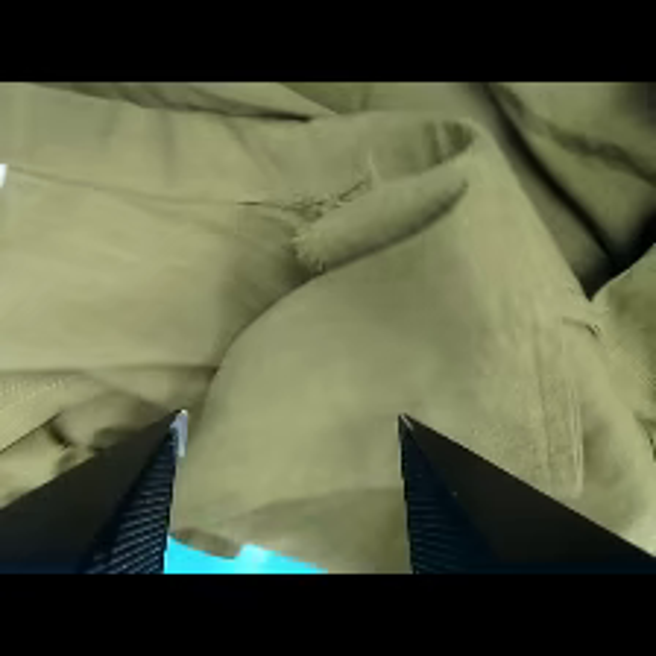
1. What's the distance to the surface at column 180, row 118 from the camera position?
~21.2 cm
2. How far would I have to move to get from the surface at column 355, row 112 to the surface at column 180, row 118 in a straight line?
~5.6 cm
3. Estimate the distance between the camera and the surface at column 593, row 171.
~21.9 cm
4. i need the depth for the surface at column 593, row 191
~22.2 cm
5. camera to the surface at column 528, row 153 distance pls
~21.8 cm
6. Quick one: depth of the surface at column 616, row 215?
~22.5 cm
